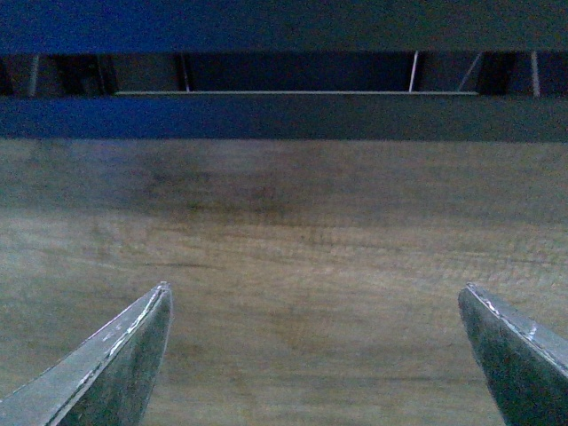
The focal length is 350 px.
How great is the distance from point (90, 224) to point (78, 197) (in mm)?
20

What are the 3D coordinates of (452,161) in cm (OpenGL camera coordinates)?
(10.1, 3.3, -21.1)

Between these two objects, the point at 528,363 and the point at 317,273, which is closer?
the point at 528,363

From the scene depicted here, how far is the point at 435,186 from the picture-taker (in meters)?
0.218

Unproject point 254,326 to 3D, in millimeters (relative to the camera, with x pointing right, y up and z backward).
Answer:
(-24, -87, -282)

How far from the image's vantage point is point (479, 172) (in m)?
0.213

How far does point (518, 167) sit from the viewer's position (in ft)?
0.689

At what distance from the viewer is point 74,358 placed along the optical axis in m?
0.069

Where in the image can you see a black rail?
[284,117]

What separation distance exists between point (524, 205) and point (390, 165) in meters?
0.091

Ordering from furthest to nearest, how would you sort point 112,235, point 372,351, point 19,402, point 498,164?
1. point 372,351
2. point 112,235
3. point 498,164
4. point 19,402

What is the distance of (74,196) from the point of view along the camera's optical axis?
0.235 metres

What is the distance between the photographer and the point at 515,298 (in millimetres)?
255

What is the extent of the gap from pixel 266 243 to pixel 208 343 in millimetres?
114

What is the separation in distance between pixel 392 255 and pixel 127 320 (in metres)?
0.196

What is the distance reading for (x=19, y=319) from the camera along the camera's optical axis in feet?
0.953

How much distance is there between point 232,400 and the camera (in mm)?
332

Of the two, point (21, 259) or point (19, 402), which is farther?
point (21, 259)
